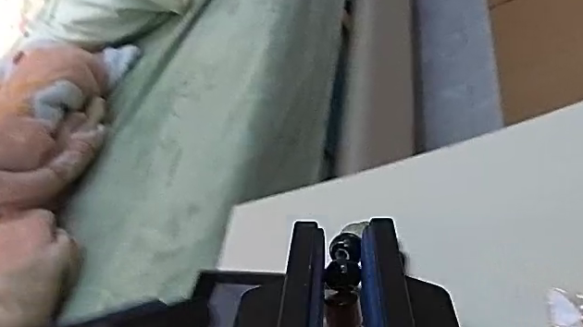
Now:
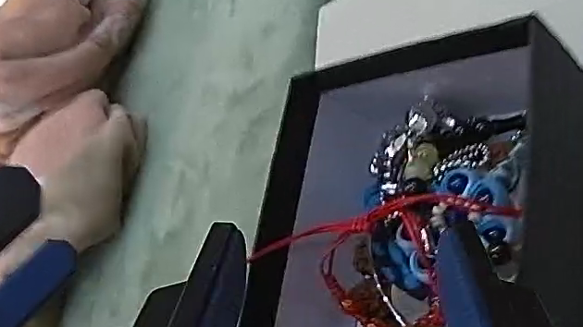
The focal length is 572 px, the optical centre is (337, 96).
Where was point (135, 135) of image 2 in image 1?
[74, 259]
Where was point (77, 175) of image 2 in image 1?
[23, 279]
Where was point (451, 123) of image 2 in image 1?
hidden
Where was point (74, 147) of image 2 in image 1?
[24, 257]
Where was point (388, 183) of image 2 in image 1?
out of view
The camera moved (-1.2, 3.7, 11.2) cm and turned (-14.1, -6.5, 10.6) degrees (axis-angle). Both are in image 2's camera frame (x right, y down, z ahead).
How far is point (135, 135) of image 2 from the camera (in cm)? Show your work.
Match in image 1: (74, 259)
Lens distortion: too large to triangulate
Depth ≈ 43.7 cm
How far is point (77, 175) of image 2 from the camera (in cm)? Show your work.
Match in image 1: (23, 279)
Lens distortion: too large to triangulate
Depth ≈ 39.4 cm
